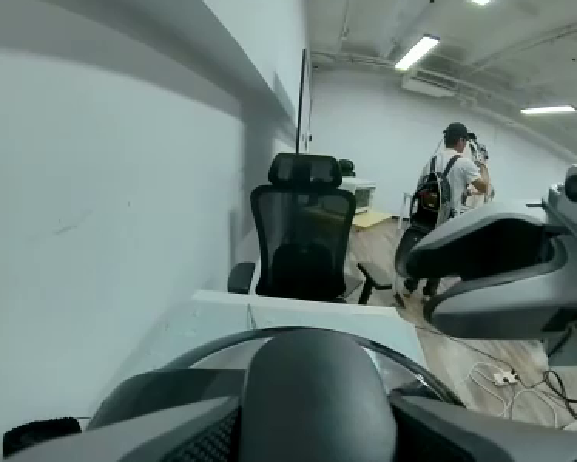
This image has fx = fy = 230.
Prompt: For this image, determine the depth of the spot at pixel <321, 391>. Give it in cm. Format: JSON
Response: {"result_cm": 8.2}

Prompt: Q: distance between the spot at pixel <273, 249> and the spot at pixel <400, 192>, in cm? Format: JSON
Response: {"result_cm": 435.5}

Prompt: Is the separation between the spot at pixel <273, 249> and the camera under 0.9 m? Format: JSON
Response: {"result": false}

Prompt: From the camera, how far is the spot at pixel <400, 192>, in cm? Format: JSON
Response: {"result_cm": 466.2}

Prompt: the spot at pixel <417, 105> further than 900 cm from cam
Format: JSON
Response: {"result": false}

